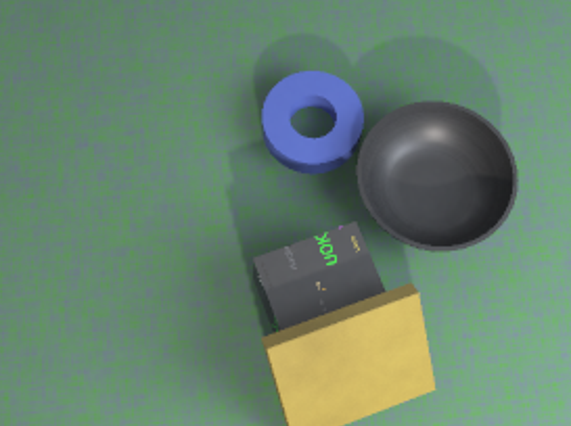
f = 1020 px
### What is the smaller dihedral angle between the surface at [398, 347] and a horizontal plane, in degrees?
52

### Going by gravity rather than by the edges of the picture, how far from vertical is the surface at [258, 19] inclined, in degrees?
90

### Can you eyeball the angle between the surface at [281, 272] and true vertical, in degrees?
90

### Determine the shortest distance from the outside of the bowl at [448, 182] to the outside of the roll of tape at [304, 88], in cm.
0.9

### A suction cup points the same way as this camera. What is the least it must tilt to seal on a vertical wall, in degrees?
71

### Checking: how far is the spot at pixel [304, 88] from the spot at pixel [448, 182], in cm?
11.6

